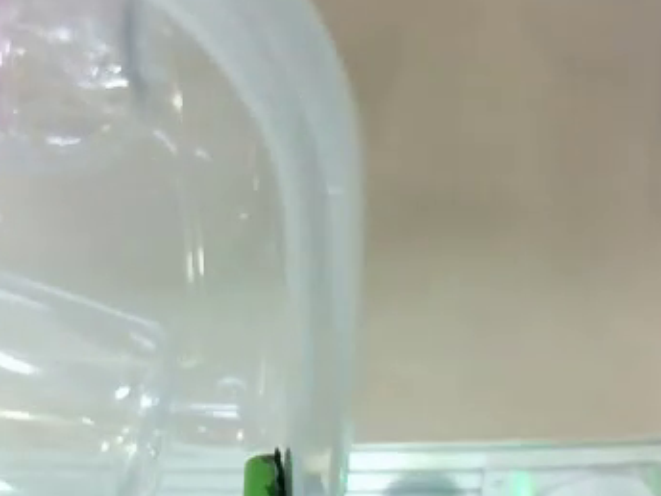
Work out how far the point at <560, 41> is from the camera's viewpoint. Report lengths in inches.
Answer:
10.6 in
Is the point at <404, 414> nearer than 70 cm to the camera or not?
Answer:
Yes
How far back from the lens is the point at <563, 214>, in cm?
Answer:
31.3 cm
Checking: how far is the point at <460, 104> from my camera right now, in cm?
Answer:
28.7 cm
